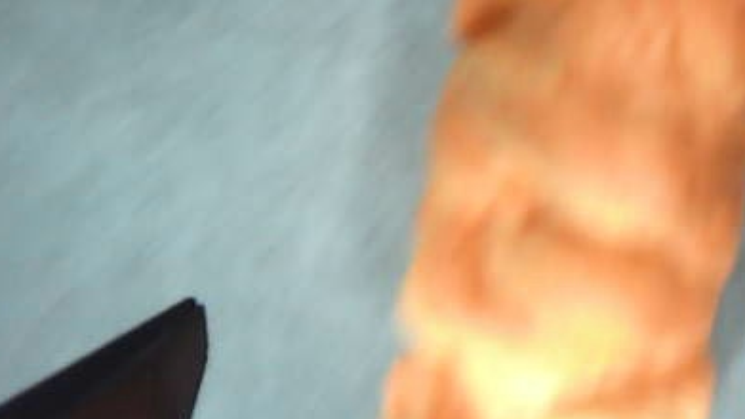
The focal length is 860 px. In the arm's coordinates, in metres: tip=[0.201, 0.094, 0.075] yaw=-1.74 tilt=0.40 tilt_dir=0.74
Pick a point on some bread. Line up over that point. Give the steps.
Bread: pixel (582, 237)
Spot straight below the gripper: (504, 306)
Offset right in the picture ≈ 0.011 m
Offset up in the picture ≈ 0.011 m
Picture right, in the arm's axes = (cos(yaw), sin(yaw)) = (cos(-1.74), sin(-1.74)) = (-0.168, -0.986)
Picture up, in the arm's axes = (-sin(yaw), cos(yaw)) = (0.986, -0.168)
Move = offset right × picture right + offset up × picture up = 0.011 × (-0.168, -0.986) + 0.011 × (0.986, -0.168) = (0.009, -0.013) m
Target = tip + move = (0.201, 0.094) + (0.009, -0.013) = (0.210, 0.081) m
Distance to move = √(0.009² + (-0.013)²) = 0.016 m
Lined up before the move (within 0.02 m)? 0.016 < 0.02, so yes
